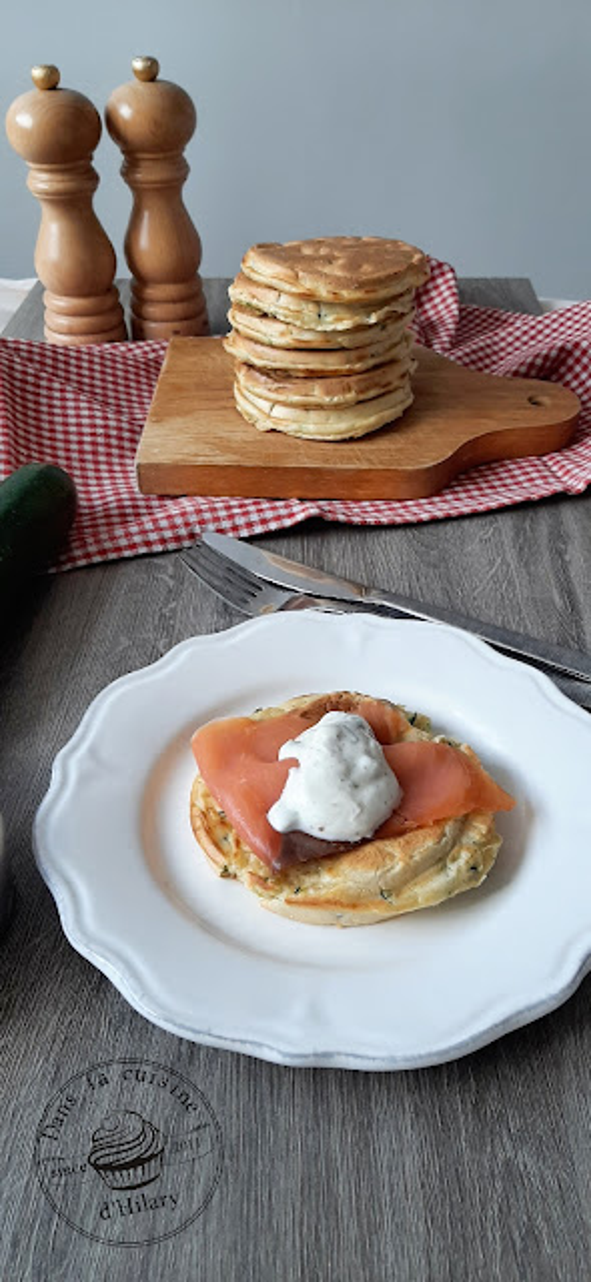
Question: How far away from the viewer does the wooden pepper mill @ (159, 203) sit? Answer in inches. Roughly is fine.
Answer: 51 in

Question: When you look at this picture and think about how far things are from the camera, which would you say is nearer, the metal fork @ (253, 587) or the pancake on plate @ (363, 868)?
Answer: The pancake on plate

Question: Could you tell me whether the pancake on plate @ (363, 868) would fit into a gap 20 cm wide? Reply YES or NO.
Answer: YES

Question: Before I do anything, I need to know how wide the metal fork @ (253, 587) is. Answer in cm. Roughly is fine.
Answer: 2 cm

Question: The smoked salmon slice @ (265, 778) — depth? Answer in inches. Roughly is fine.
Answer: 29 in

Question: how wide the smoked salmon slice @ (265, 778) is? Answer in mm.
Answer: 63 mm

